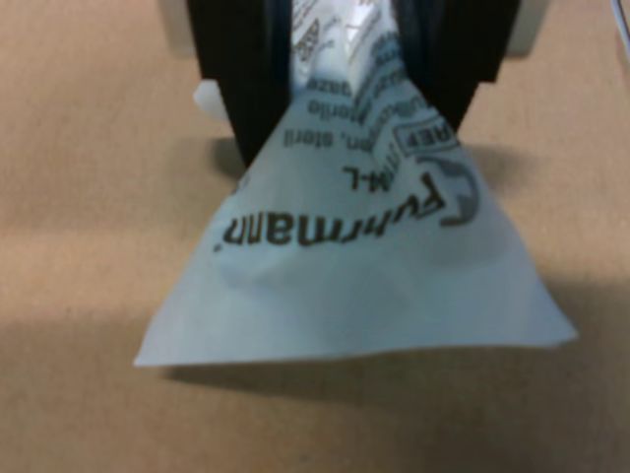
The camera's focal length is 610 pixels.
[request] camera to the point at 574,79 distance pls
Give it in centimeters. Digits only.
[reply] 13.9
[request] how far is it the point at 574,79 to the point at 52,183
Give it in centimeters. Digits only.
[reply] 12.0
[request] Of the two, the point at 52,183 and the point at 185,443, which is closest to the camera?
[reply] point at 185,443
